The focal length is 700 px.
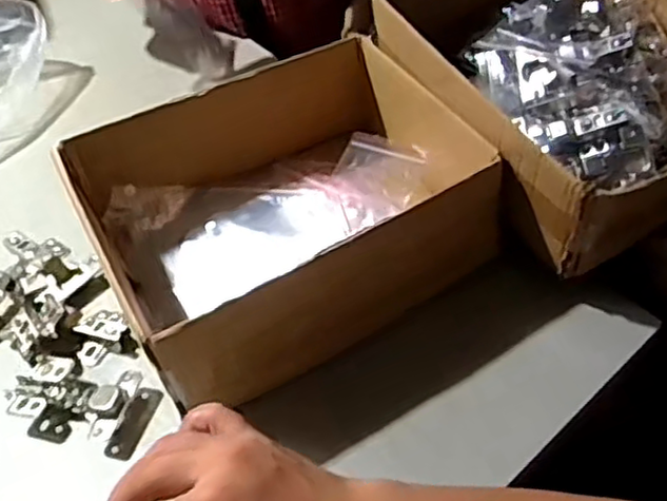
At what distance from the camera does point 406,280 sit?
604 mm

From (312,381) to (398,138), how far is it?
266 mm

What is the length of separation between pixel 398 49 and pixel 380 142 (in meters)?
0.09

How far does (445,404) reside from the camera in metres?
0.58

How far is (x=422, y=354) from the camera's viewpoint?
2.193ft

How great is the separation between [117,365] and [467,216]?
326 mm

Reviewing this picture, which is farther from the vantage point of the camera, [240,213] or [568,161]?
[240,213]

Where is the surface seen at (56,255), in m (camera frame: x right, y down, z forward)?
(-0.256, 0.004, 0.714)

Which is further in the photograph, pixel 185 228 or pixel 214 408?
pixel 185 228

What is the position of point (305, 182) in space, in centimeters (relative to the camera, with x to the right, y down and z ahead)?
(-2.6, -7.0, 73.5)

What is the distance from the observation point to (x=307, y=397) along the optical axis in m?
0.65

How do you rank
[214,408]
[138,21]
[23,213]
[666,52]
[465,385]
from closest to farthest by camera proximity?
[214,408] < [465,385] < [666,52] < [23,213] < [138,21]

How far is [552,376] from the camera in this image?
602 millimetres

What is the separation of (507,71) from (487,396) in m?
0.31

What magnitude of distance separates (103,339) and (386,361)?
0.818 ft

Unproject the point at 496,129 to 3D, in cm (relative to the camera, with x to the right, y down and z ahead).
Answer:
(13.9, -10.2, 57.7)

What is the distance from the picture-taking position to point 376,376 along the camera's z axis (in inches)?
26.36

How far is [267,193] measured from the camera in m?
0.72

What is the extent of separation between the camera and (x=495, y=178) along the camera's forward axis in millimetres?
589

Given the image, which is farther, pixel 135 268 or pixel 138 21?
pixel 138 21

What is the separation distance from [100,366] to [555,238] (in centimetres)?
40.7

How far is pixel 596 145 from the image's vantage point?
1.983 ft

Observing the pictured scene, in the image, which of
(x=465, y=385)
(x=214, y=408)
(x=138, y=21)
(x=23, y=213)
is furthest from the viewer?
(x=138, y=21)
